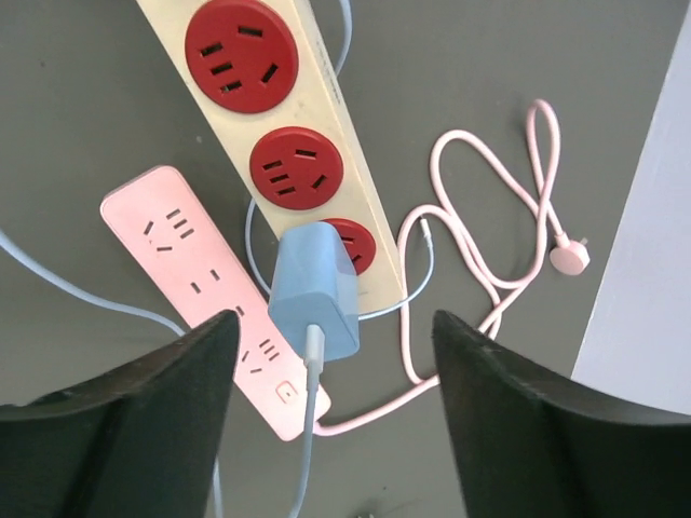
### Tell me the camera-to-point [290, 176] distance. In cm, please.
about 16 cm

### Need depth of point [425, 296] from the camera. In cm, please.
about 37 cm

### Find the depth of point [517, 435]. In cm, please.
about 8 cm

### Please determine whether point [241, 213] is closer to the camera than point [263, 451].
yes

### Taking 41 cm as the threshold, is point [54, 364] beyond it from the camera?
no

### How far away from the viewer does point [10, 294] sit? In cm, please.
about 22 cm

